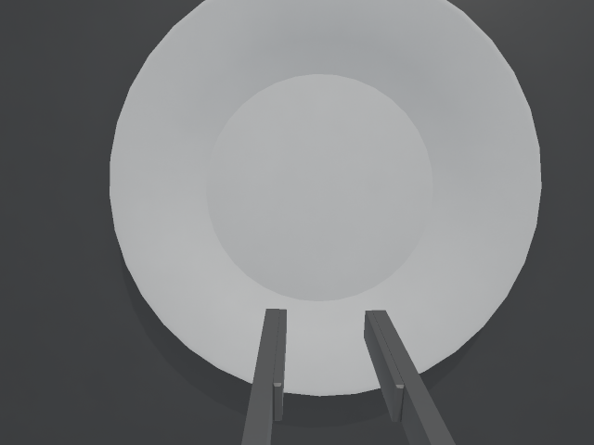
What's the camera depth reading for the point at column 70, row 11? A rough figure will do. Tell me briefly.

The depth is 236 millimeters.

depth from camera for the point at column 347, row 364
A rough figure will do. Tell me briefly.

Maybe 226 millimeters.

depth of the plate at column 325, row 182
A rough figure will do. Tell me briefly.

The plate at column 325, row 182 sits about 231 millimeters away.

